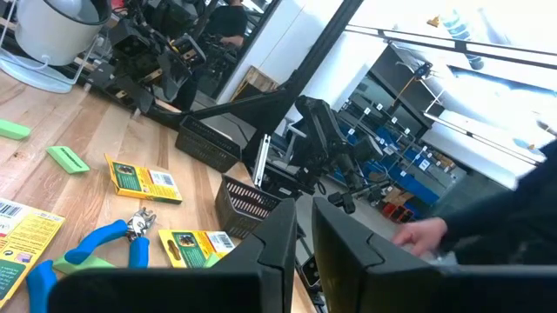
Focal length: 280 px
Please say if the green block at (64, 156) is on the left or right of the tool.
To reach the green block at (64, 156), the hand has to go left.
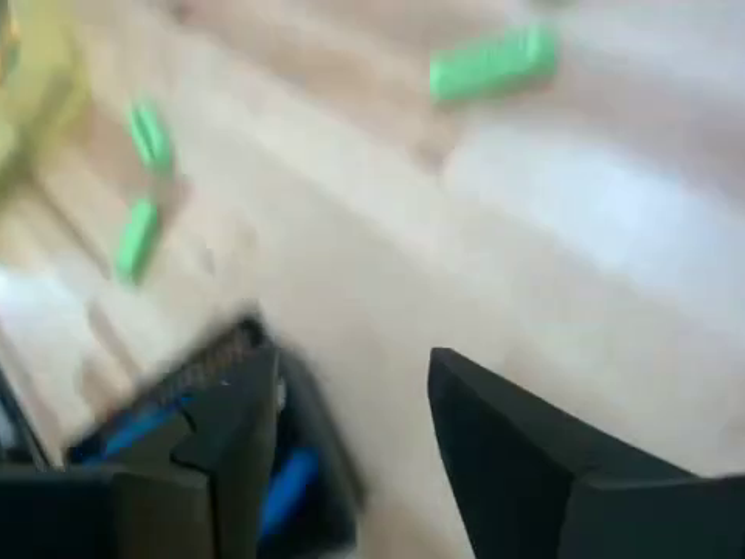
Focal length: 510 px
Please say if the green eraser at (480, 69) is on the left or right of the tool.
To reach the green eraser at (480, 69), the hand has to go right.
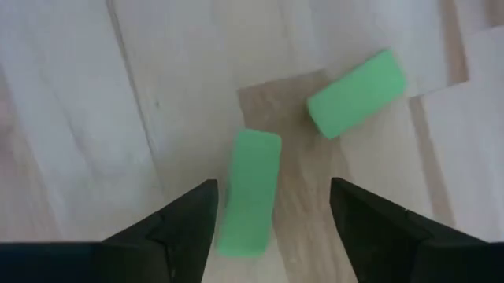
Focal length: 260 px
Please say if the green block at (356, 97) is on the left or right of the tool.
To reach the green block at (356, 97), the hand has to go right.
